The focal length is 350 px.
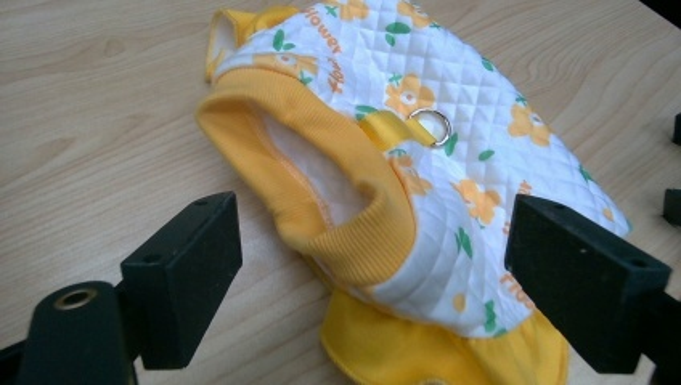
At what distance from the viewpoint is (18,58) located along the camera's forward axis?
19.5 centimetres

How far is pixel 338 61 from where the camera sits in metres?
0.170

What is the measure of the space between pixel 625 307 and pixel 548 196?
11.5cm

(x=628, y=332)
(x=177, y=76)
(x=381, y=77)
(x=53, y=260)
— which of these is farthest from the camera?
(x=177, y=76)

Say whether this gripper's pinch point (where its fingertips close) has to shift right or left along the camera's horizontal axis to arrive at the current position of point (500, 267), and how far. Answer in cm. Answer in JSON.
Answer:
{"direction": "right", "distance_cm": 6.0}

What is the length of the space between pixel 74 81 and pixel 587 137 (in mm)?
313

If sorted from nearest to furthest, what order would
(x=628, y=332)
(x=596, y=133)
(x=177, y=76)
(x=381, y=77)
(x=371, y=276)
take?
(x=628, y=332) < (x=371, y=276) < (x=381, y=77) < (x=177, y=76) < (x=596, y=133)

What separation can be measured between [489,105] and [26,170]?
0.760ft

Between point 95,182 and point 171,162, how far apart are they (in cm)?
3.5

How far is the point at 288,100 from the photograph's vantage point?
0.451 feet

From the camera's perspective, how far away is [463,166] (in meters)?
0.179

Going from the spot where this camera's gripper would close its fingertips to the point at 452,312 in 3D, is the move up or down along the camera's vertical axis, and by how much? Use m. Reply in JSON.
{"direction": "down", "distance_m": 0.034}

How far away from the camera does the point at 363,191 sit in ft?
0.407

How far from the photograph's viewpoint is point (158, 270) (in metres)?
0.063

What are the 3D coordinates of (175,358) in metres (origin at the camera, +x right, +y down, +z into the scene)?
(-0.031, 0.032, 0.066)

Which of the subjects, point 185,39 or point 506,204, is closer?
point 506,204

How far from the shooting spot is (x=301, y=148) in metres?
0.143

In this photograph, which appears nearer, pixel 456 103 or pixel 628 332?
pixel 628 332

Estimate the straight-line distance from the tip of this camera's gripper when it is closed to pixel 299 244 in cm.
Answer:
3.1

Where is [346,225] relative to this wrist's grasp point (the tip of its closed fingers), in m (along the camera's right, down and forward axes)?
(-0.008, 0.003, 0.001)

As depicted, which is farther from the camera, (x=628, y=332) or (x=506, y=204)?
(x=506, y=204)

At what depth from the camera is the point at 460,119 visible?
0.184m

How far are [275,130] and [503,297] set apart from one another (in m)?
0.115

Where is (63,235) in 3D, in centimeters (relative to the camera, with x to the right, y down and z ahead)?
(-12.3, 1.9, 15.3)

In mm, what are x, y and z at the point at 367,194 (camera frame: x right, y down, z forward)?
(9, 1, 124)

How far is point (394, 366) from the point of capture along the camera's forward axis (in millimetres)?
130

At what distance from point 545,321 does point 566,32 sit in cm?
24.6
